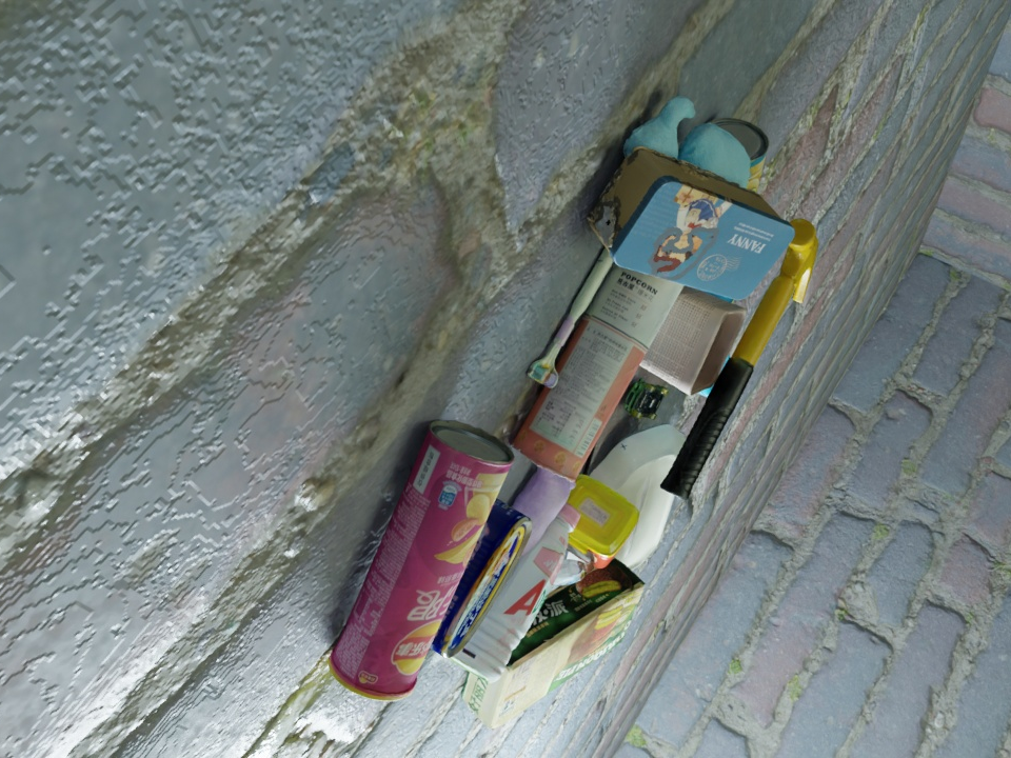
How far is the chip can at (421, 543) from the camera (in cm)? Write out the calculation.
Opposite edges: (476, 427), (361, 695)
True size across the view ≈ 22.4 cm
Size in the image = √((476 - 361)² + (695 - 427)²) = 292 px
Focal length ≈ 970 px
Depth = focal length × true size / size in the image = 970 × 22.4 / 292 = 74.4 cm
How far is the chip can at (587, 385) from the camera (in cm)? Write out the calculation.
Opposite edges: (647, 274), (540, 467)
True size across the view ≈ 20.3 cm
Size in the image = √((647 - 540)² + (467 - 274)²) = 221 px
Depth = focal length × true size / size in the image = 970 × 20.3 / 221 = 89.1 cm
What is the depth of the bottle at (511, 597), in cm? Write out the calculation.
Opposite edges: (578, 513), (470, 672)
True size across the view ≈ 20.1 cm
Size in the image = √((578 - 470)² + (672 - 513)²) = 192 px
Depth = focal length × true size / size in the image = 970 × 20.1 / 192 = 101.5 cm
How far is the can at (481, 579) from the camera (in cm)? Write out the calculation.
Opposite edges: (516, 509), (449, 656)
True size across the view ≈ 14.8 cm
Size in the image = √((516 - 449)² + (656 - 509)²) = 162 px
Depth = focal length × true size / size in the image = 970 × 14.8 / 162 = 88.6 cm
